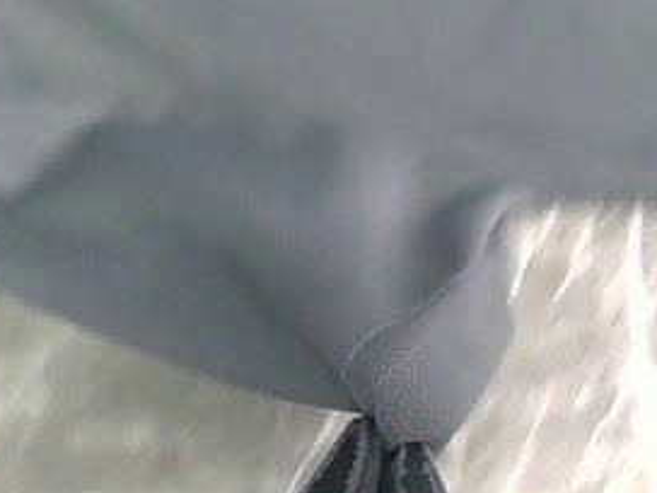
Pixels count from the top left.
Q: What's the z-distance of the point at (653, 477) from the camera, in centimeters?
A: 32 cm
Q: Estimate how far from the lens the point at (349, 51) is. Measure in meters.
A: 0.26 m
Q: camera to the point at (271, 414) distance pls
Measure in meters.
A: 0.26 m
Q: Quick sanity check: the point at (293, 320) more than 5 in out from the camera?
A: yes
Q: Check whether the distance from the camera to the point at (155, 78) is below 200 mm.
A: no
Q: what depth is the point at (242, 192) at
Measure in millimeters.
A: 254 mm
